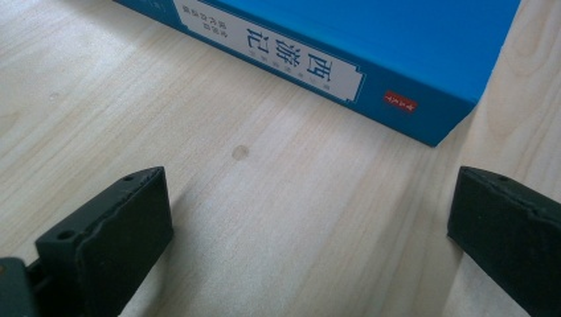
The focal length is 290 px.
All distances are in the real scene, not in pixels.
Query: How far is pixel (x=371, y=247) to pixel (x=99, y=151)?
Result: 10.6 centimetres
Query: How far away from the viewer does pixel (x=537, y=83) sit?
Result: 12.7 centimetres
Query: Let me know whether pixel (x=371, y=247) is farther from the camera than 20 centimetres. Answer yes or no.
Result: No
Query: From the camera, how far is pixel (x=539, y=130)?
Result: 11.6 centimetres
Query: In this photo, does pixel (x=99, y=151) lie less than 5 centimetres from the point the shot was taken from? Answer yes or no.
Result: No
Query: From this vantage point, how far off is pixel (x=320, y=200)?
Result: 10.2 centimetres
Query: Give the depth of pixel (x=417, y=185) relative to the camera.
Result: 10.5 centimetres
